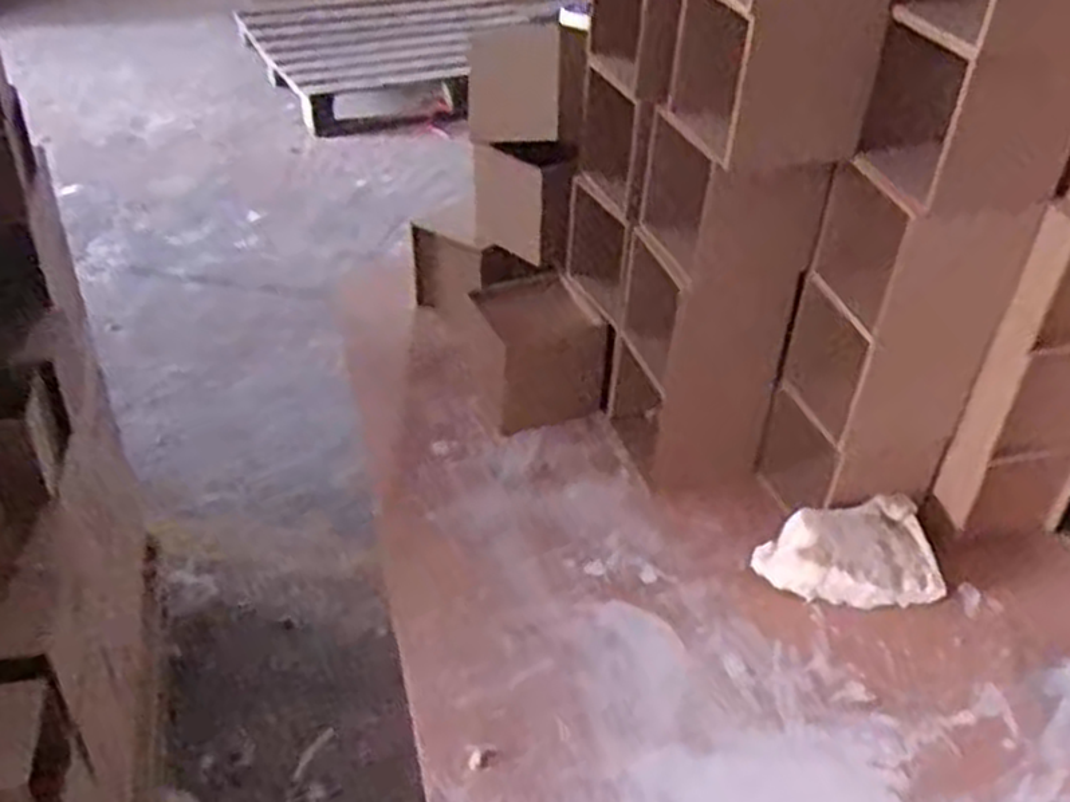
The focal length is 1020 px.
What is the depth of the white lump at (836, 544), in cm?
86.8
